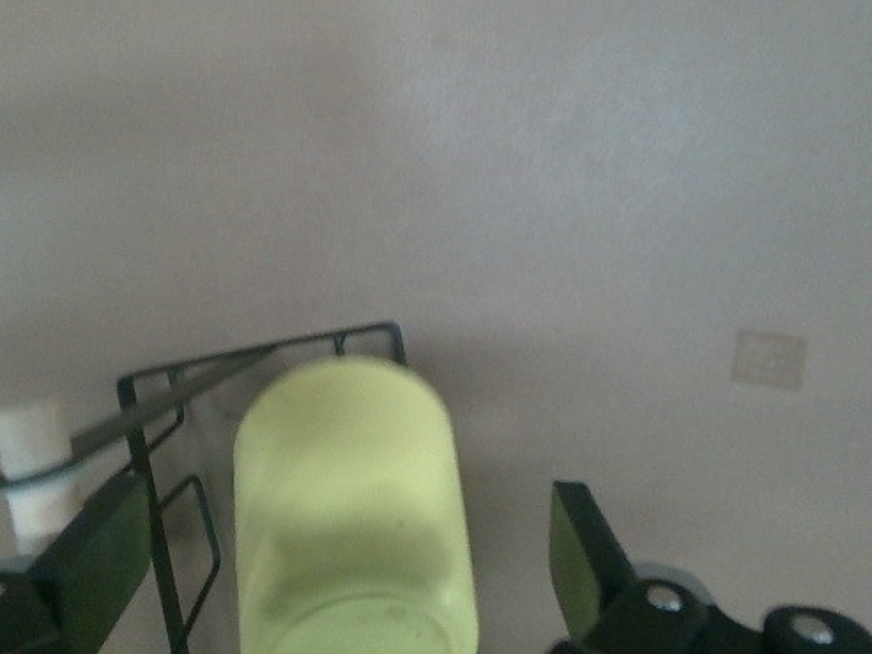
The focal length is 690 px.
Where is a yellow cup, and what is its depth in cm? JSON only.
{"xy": [352, 508], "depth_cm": 17.0}
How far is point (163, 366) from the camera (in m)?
0.31
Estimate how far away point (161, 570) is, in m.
0.31
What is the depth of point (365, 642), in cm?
15.3
